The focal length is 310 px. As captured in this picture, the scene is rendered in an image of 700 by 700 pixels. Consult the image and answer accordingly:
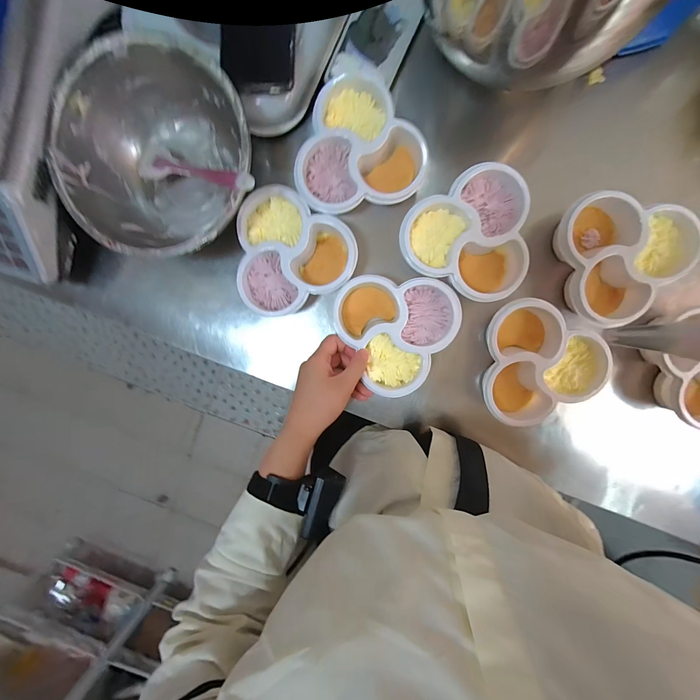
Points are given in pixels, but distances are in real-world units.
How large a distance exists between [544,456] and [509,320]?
19.4 centimetres

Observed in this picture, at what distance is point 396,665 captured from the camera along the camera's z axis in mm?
143

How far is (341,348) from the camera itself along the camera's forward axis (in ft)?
1.185

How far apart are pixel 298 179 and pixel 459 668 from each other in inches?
15.99

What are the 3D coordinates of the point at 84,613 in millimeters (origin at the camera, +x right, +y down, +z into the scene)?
(-966, 960, 1112)

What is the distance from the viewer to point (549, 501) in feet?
1.093

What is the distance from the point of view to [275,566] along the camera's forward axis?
0.292 m

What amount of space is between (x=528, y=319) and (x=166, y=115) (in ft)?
1.645

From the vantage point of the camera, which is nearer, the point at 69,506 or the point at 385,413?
the point at 385,413

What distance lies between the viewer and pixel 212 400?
1.197m

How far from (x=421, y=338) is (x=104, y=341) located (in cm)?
130.0

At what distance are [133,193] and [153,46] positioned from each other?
154 mm

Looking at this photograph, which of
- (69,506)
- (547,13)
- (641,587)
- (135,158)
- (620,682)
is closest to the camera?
(620,682)

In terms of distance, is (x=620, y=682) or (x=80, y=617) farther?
(x=80, y=617)

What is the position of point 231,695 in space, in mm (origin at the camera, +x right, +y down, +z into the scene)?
(-59, 170, 151)

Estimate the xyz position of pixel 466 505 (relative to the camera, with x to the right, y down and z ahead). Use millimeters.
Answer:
(108, 144, 283)

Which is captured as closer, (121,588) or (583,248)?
(583,248)

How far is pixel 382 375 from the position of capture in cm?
37.0

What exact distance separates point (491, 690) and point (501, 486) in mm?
195

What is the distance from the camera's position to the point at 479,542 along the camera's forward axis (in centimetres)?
19.1

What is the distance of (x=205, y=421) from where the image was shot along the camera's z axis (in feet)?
3.967

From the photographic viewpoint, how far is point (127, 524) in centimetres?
124.8

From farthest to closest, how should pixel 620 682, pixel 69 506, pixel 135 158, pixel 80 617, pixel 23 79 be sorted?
1. pixel 69 506
2. pixel 80 617
3. pixel 135 158
4. pixel 23 79
5. pixel 620 682
